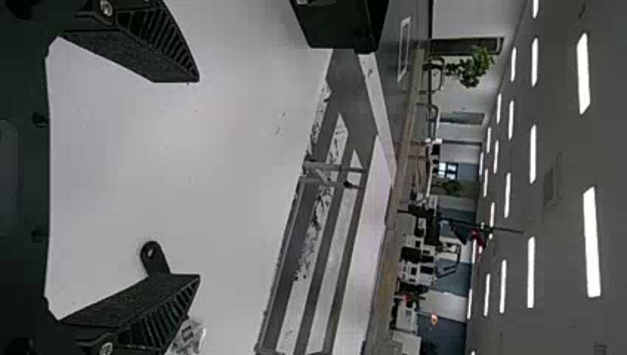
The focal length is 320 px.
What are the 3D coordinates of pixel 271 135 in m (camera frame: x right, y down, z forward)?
(-0.086, -0.074, 0.587)

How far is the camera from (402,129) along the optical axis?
7190mm

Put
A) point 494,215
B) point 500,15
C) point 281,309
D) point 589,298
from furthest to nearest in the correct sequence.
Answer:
point 494,215, point 500,15, point 589,298, point 281,309

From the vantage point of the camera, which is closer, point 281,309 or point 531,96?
point 281,309

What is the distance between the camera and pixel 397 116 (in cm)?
649.5

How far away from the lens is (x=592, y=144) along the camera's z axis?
4.016 m

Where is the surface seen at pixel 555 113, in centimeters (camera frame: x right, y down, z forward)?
(407.7, -108.5, 548.1)

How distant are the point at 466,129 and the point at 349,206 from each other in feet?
34.754

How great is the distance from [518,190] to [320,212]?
251.53 inches

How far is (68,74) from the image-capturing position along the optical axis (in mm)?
270

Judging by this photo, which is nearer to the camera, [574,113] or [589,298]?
[589,298]

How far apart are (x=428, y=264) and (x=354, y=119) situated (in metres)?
7.091

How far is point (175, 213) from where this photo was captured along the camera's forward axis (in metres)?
0.396

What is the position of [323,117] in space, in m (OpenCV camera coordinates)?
(0.041, -0.517, 2.841)

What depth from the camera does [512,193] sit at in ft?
26.382

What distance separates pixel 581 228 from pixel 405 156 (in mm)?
3624

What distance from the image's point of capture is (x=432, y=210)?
28.666 ft

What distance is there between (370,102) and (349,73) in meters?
0.995

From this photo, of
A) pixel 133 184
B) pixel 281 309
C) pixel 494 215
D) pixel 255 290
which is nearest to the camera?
pixel 133 184

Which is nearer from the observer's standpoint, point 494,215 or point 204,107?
point 204,107

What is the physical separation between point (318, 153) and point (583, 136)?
12.641 feet

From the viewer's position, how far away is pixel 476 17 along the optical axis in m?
8.704

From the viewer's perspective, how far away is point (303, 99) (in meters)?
0.697
